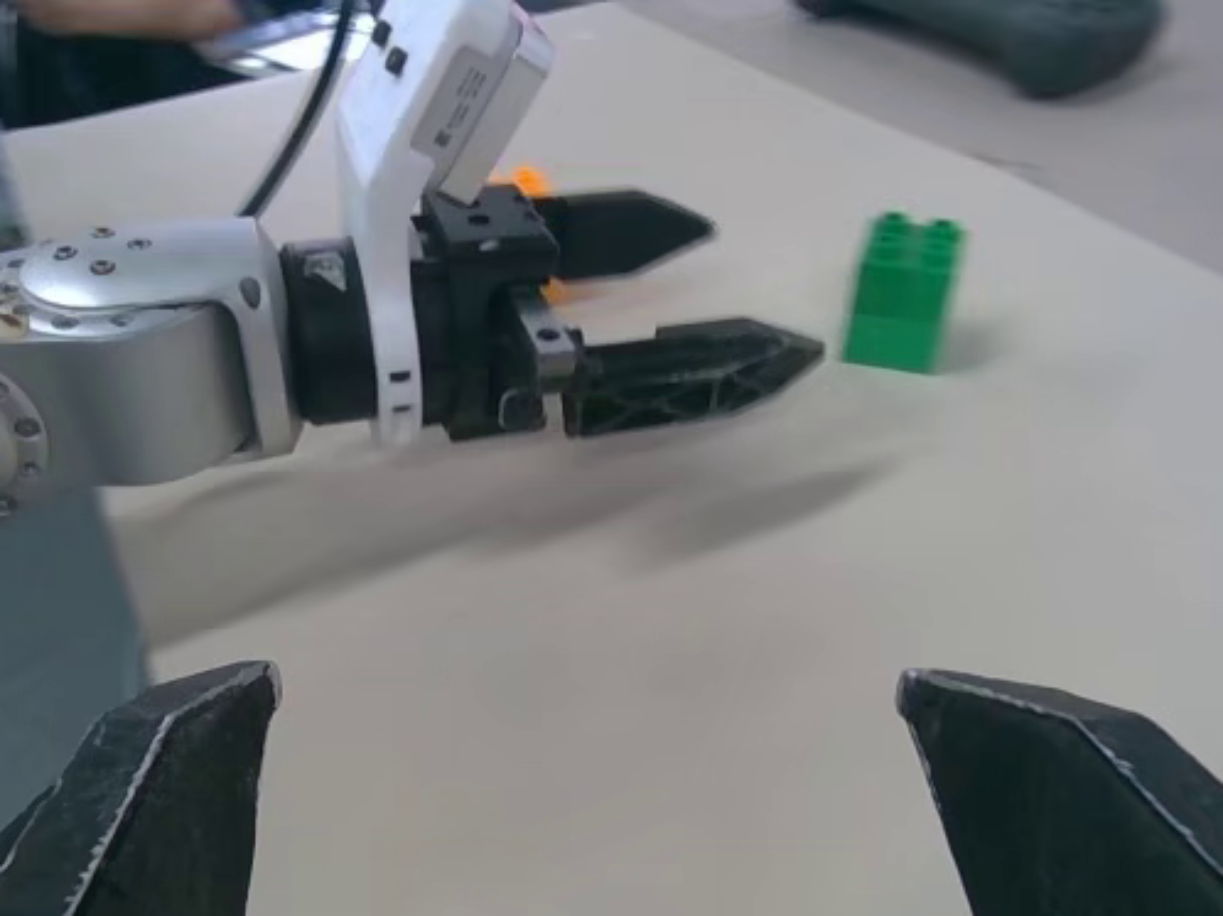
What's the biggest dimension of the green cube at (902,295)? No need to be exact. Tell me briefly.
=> Around 46 millimeters, longest side.
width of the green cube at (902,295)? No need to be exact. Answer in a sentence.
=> It measures about 29 millimeters.
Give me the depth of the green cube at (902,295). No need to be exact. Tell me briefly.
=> Looks like 303 millimeters.
